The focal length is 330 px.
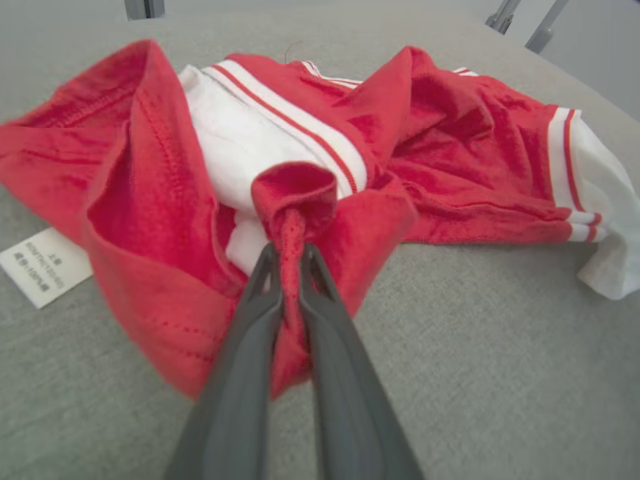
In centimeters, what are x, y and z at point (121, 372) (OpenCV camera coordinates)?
(-7.4, 4.9, 11.7)

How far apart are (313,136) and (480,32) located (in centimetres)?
46.6

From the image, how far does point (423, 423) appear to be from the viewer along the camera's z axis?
0.138 metres

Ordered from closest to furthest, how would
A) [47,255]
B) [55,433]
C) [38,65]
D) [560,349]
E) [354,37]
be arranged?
[55,433], [47,255], [560,349], [38,65], [354,37]

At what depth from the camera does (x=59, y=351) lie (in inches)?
4.48

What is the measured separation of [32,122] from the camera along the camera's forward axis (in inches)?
5.23

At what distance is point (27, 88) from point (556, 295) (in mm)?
348

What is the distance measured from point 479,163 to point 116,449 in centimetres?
22.4

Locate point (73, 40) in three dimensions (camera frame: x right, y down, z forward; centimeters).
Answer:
(-19.3, -15.6, 23.1)

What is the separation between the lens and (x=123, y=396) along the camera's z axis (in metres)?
0.113

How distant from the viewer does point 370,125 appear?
0.151 m

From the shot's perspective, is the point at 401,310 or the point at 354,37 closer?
the point at 401,310

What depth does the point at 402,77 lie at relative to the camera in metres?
0.162

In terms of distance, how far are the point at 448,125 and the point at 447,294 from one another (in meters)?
0.099

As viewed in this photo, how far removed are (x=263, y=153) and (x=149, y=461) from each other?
0.383 ft

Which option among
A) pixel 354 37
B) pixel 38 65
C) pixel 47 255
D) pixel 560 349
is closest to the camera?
pixel 47 255

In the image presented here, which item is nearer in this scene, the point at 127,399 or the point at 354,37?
the point at 127,399

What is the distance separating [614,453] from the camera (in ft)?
0.512

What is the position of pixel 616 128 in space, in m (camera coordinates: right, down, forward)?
(0.334, -0.126, 0.369)

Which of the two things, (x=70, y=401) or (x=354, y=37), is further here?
(x=354, y=37)

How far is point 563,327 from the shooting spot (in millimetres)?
187

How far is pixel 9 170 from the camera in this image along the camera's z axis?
0.125 m

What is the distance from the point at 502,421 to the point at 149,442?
14.6 cm
